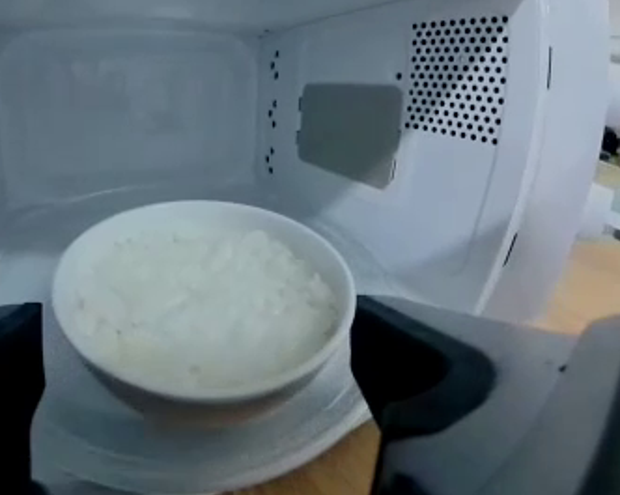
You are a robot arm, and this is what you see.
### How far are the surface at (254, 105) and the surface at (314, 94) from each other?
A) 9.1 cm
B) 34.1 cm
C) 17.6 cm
A

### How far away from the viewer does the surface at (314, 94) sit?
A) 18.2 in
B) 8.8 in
B

